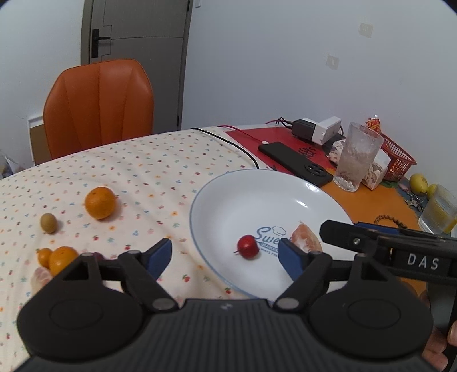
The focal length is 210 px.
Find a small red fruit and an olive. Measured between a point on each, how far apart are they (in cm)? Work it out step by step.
Small red fruit: pixel (248, 247), depth ≈ 21.8 cm
Olive: pixel (48, 222), depth ≈ 20.3 cm
Difference across the image ≈ 25.7 cm
Depth difference = 21.8 − 20.3 = 1.5 cm
Distance = √(difference across the image² + depth difference²) = √(25.7² + 1.5²) = 25.7 cm
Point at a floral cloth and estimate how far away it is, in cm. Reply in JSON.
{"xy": [143, 160], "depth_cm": 37.1}
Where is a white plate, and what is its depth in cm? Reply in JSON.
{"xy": [217, 197], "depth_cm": 27.5}
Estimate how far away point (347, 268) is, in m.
0.082
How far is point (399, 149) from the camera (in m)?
0.495
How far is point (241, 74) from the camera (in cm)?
110.5
